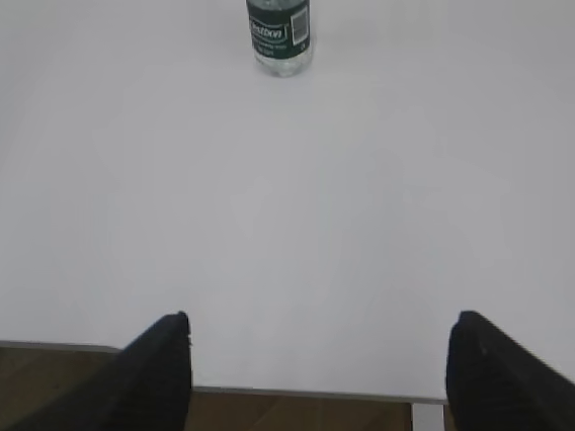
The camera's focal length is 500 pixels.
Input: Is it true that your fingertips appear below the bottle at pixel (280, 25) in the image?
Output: Yes.
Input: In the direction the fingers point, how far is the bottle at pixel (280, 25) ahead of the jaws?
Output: Approximately 37.5 cm.
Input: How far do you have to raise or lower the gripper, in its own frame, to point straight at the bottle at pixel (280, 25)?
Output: 5.1 cm up.
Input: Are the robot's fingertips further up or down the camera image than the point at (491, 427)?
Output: Up.
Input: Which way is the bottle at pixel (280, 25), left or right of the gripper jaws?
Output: Left.
